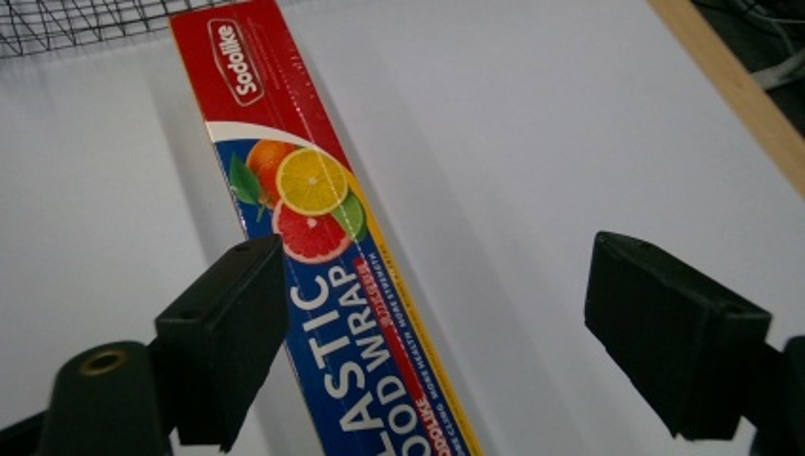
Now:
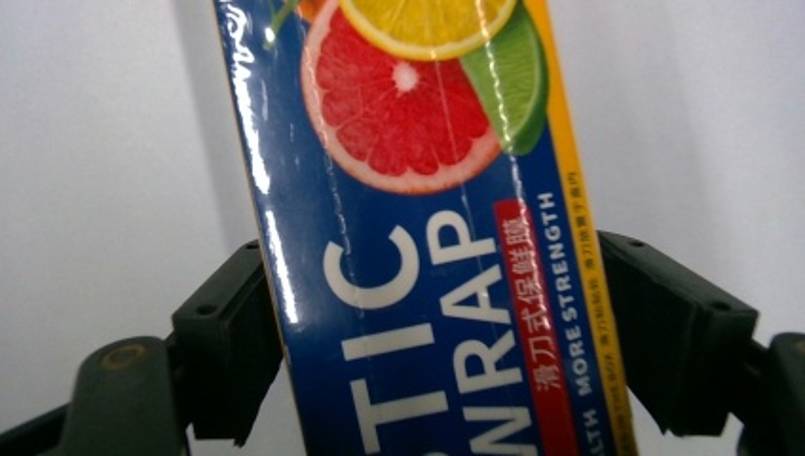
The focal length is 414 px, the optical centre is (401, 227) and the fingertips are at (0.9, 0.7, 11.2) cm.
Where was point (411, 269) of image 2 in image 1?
[325, 290]
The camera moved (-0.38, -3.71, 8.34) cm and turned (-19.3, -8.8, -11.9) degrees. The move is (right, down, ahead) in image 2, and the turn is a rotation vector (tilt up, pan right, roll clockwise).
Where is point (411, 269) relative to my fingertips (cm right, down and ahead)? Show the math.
In image 1: (325, 290)
Lens distortion: small
With the camera's turn undone = (325, 290) rotated by (19.3, 8.8, 11.9) degrees = (392, 140)
Parallax in y = 140 − 269 = -129 px
Pixels from centre = 140 − 227 = -87 px
Depth = (focal length × move down − pixels from centre × move ahead) ÷ parallax = (414 × (-3.71) − (-87) × 8.34) ÷ (-129) = (-1535.94 − (-725.58)) ÷ (-129) = -810.36 ÷ (-129) = 6.3 cm
Right of the camera = (x − centre x) × depth ÷ focal length = (411 − 401) × 6.3 ÷ 414 = 0.2 cm
Down from the camera = (y − centre y) × depth ÷ focal length = (269 − 227) × 6.3 ÷ 414 = 0.6 cm
From the fingertips = (right, down, depth) − fingertips = (0.2, 0.6, 6.3) − (0.9, 0.7, 11.2) = (-0.7, -0.1, -4.9) cm
Between the fingers? maybe
